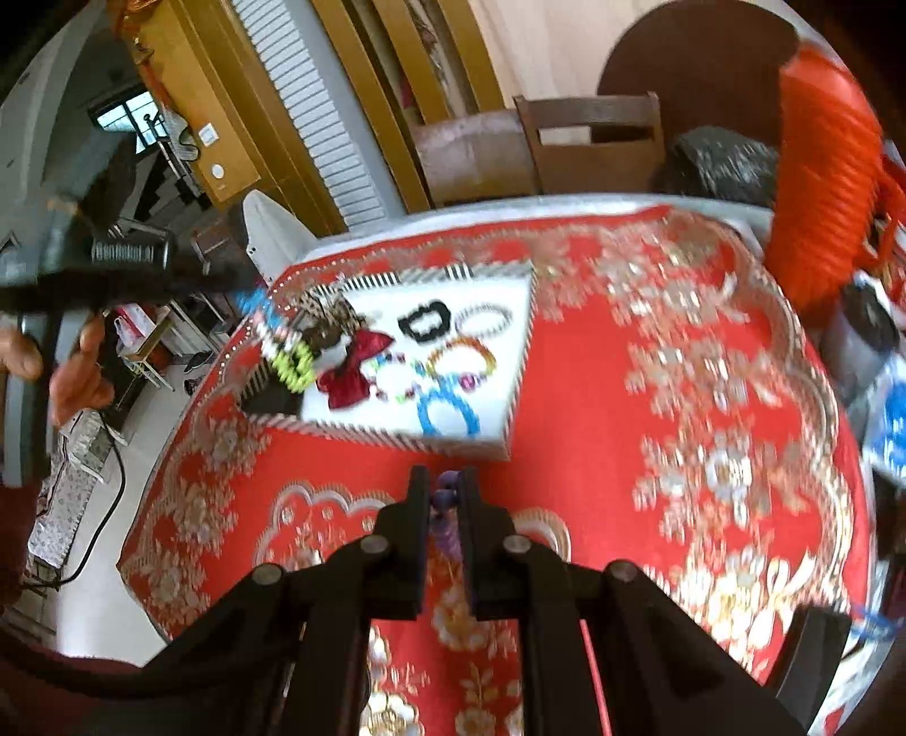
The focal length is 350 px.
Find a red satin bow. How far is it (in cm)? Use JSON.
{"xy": [344, 384], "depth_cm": 36.5}
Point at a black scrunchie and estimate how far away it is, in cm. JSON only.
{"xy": [439, 307], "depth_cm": 40.0}
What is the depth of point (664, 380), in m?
0.264
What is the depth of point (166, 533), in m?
0.331
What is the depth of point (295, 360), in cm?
22.7
